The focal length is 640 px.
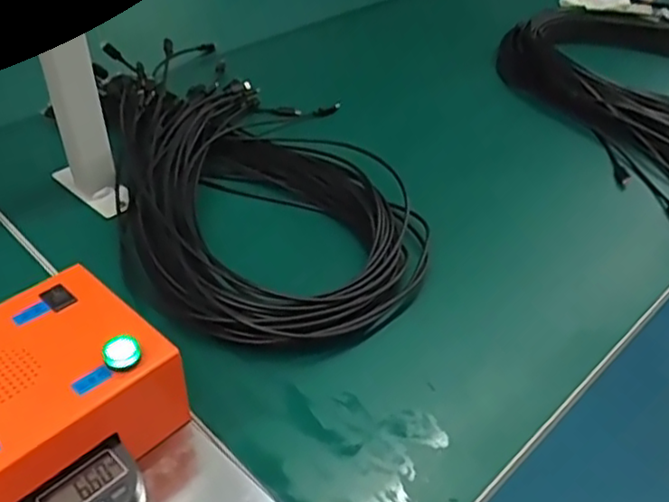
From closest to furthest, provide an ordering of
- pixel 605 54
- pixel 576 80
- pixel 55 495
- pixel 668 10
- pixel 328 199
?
pixel 55 495 < pixel 328 199 < pixel 576 80 < pixel 605 54 < pixel 668 10

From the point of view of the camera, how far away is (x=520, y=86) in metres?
0.841

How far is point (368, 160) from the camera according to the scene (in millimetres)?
618

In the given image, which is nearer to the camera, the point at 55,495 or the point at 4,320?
the point at 55,495

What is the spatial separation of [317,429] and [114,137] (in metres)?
0.373

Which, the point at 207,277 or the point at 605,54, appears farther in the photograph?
the point at 605,54

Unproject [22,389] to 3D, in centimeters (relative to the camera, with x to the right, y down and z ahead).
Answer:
(-16.2, 7.2, 33.4)

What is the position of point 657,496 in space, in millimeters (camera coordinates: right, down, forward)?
(615, 467, 1223)

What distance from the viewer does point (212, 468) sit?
37.3 cm

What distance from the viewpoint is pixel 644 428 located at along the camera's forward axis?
1176 millimetres

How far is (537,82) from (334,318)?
1.601 feet

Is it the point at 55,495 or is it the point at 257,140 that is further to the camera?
the point at 257,140

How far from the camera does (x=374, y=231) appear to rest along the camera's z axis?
0.552m

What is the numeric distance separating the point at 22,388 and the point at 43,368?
0.015m

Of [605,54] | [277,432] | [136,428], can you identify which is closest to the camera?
[136,428]

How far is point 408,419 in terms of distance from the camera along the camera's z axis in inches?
17.05

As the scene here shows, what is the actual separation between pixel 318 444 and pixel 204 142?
0.360 m

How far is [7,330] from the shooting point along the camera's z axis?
364mm

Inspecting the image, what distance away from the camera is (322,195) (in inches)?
23.58

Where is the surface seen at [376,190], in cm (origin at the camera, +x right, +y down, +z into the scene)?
(3.9, -5.5, 59.0)

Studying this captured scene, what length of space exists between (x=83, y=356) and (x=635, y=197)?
0.568 metres

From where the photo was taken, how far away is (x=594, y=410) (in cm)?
121.7

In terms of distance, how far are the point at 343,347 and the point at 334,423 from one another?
0.073 meters
